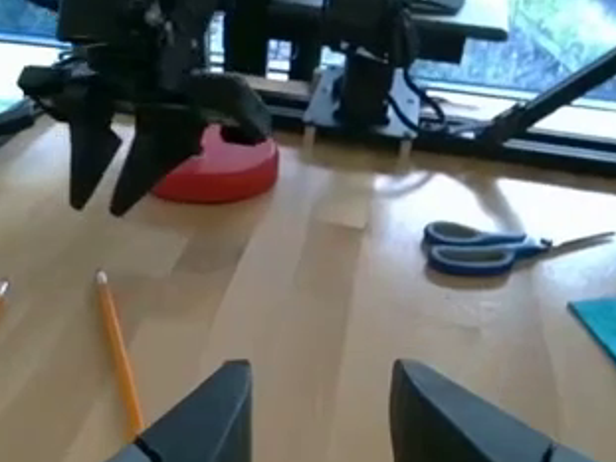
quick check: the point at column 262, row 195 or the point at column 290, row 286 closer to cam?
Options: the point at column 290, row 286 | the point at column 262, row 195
the point at column 290, row 286

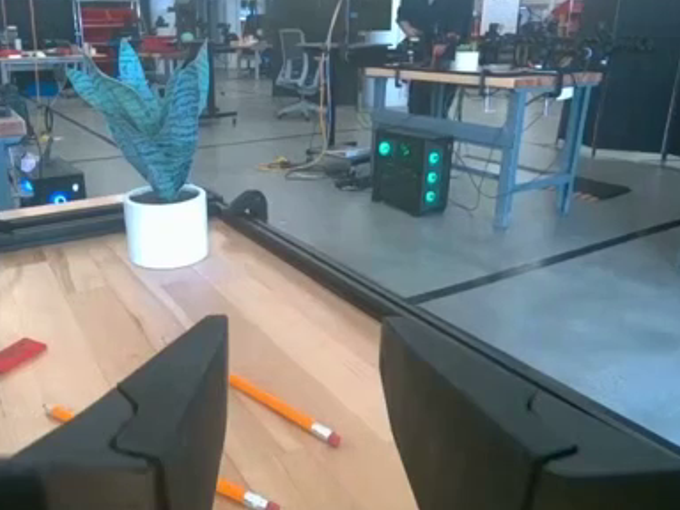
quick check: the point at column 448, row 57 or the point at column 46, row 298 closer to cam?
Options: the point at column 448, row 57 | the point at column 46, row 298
the point at column 46, row 298

